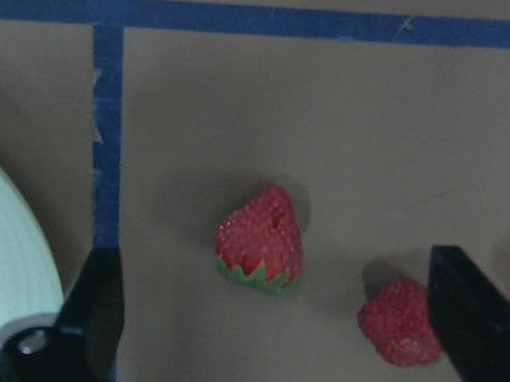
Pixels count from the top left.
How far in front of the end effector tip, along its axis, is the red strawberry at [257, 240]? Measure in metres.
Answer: Roughly 0.033 m ahead of the tips.
